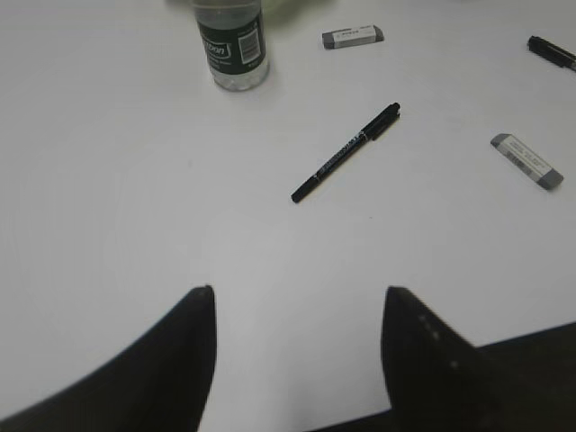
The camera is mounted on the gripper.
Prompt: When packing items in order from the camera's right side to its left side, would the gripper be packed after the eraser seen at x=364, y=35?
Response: yes

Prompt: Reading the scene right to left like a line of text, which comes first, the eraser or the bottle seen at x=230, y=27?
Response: the eraser

